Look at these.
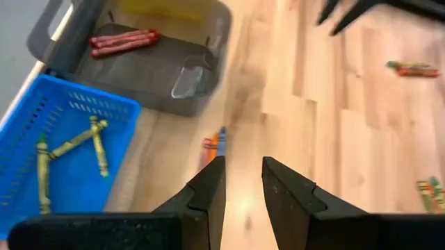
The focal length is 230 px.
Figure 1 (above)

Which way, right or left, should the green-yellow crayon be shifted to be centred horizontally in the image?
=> right
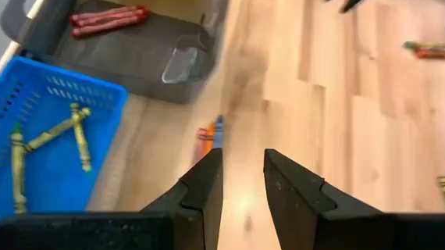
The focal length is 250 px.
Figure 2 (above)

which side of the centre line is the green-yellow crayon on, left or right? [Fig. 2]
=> left
